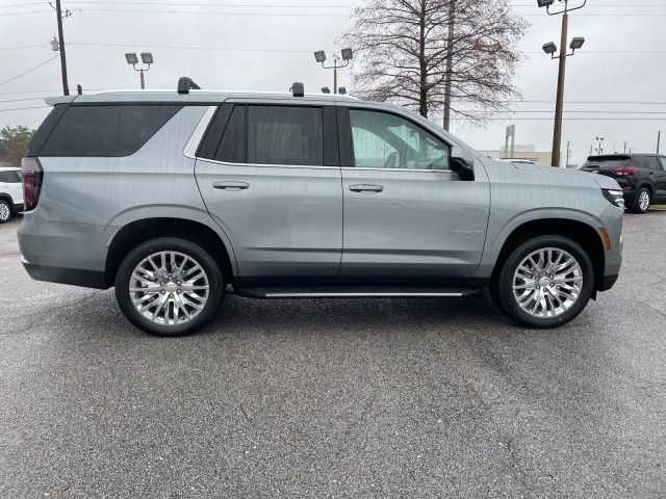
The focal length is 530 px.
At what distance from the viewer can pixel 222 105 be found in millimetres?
4352

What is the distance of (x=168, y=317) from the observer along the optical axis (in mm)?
4336

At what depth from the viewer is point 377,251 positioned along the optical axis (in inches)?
171

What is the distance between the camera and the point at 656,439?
2.77 m

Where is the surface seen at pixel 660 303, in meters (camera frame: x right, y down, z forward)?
(3.45, 0.56, 5.54)

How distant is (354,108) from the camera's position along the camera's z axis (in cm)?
446

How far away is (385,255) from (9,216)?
1488cm

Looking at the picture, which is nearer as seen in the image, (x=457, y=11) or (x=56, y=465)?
(x=56, y=465)

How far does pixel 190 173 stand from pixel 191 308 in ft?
3.66

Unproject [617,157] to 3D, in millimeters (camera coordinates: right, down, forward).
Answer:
(8100, -2621, 14969)

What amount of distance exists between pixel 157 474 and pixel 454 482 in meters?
1.36

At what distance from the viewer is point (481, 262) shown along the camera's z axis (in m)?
4.45

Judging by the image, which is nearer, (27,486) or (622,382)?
(27,486)

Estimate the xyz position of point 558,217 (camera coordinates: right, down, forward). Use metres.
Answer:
(1.90, -0.27, 4.43)

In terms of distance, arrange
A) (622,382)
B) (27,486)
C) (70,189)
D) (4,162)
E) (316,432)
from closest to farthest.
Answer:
(27,486)
(316,432)
(622,382)
(70,189)
(4,162)

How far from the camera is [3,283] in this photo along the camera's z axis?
661 centimetres

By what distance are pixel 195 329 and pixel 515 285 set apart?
9.01ft

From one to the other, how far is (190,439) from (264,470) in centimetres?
51

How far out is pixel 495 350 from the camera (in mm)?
4105

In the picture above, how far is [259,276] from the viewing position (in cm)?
439

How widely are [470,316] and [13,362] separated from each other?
3.86 m

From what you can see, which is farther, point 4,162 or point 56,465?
point 4,162

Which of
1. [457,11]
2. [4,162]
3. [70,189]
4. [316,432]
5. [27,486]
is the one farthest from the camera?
[4,162]
